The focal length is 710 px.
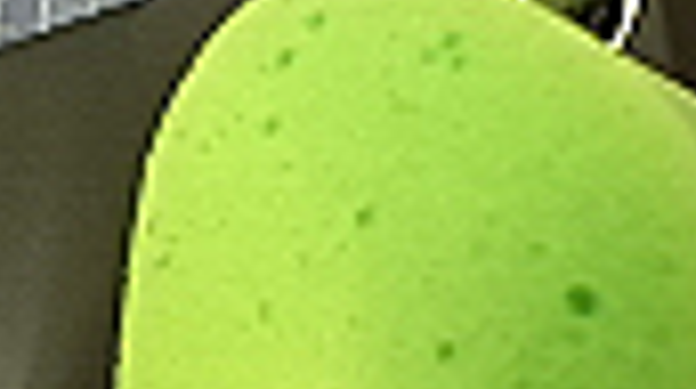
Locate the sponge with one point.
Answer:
(465, 295)

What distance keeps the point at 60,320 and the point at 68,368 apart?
1.01 inches

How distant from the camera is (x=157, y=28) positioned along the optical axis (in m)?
0.31

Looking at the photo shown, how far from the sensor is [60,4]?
64.6 centimetres

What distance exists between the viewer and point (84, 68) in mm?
375

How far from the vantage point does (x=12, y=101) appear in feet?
1.29

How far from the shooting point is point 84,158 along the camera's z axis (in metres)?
0.37

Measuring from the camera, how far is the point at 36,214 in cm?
37.6

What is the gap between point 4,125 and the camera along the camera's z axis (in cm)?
39.2

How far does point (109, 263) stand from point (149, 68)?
10.6 cm

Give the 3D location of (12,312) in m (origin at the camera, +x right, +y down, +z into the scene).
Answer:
(-0.184, 0.064, 0.374)

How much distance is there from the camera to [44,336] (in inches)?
14.36

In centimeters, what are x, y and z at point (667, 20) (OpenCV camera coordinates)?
(10.4, -5.6, 23.9)
